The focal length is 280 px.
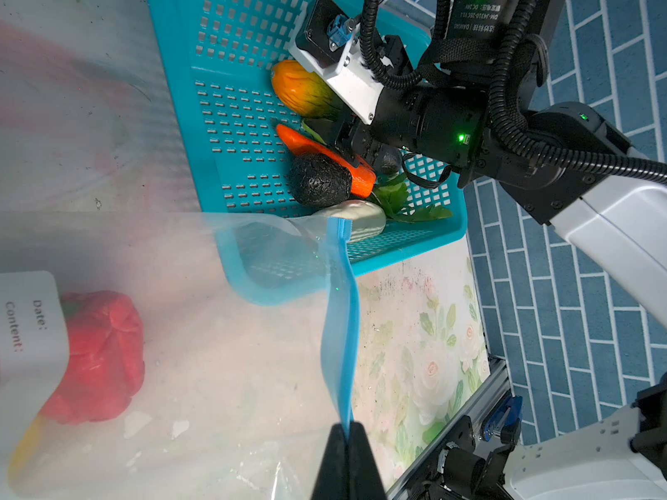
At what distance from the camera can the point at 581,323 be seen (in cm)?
54.7

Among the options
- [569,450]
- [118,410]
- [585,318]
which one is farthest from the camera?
[585,318]

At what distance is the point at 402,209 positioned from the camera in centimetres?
43.0

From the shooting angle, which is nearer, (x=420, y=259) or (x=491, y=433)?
(x=420, y=259)

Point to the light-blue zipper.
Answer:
[338, 328]

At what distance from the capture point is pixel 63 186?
0.774 ft

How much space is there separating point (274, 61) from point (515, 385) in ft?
2.677

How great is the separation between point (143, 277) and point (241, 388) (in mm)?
134

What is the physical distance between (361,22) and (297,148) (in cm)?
12.7

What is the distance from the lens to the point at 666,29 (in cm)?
42.0

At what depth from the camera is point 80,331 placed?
184mm

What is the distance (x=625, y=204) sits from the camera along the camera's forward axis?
0.175 m

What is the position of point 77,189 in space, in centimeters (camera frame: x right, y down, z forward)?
(-20.7, -4.5, 24.0)

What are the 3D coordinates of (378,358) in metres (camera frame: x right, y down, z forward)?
(0.070, 0.158, 0.416)

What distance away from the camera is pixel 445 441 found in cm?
48.5

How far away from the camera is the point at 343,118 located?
0.284m

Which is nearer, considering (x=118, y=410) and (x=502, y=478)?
(x=118, y=410)

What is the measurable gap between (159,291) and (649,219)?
357 millimetres
